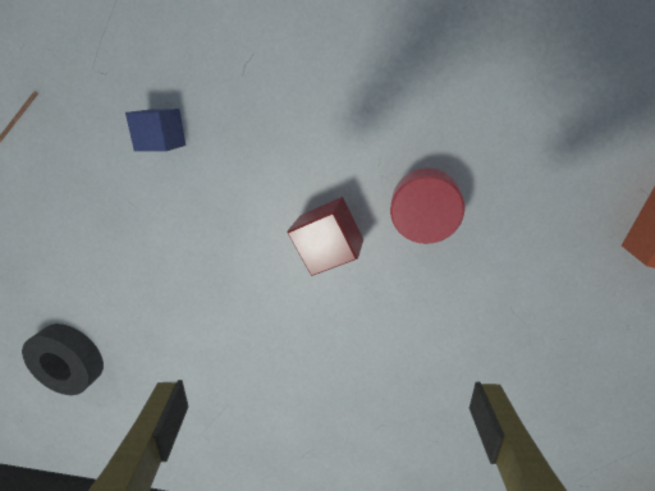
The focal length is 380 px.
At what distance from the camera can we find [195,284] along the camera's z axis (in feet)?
0.987

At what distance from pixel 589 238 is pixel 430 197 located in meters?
0.101

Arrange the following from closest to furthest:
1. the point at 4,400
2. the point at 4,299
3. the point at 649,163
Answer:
the point at 649,163 < the point at 4,299 < the point at 4,400

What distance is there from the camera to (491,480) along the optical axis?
1.049 feet

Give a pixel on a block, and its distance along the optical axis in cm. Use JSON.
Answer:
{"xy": [156, 129], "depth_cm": 23.0}

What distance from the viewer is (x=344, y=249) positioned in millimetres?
226

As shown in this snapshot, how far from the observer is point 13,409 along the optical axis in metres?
0.423

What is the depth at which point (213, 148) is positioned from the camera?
0.828 ft

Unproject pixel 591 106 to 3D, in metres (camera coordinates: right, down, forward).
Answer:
(0.139, -0.073, 0.200)

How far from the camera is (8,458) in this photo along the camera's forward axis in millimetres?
467

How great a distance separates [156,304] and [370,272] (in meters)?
0.183

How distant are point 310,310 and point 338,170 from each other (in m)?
0.109

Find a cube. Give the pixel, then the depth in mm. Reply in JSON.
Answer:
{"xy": [326, 237], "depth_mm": 225}

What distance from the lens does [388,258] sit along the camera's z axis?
0.848 feet

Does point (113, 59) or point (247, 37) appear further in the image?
point (113, 59)

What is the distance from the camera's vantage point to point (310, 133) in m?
0.236

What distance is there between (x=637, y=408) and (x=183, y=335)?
34.7cm

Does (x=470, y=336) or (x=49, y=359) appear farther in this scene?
(x=49, y=359)

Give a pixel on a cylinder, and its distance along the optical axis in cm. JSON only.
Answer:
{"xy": [426, 206], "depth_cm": 21.8}

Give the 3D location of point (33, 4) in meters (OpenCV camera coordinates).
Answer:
(-0.184, -0.151, 0.238)
